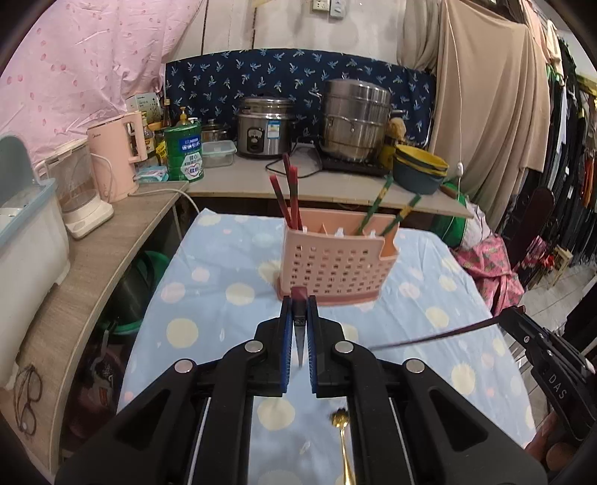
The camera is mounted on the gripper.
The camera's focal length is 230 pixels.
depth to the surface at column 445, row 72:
0.73 metres.
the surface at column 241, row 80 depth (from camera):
0.91 metres.
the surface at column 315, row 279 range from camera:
0.34 metres.
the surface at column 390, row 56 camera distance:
0.91 metres.
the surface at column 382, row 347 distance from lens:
0.31 metres.
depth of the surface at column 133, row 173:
0.54 metres.
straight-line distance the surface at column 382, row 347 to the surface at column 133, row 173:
0.77 metres.
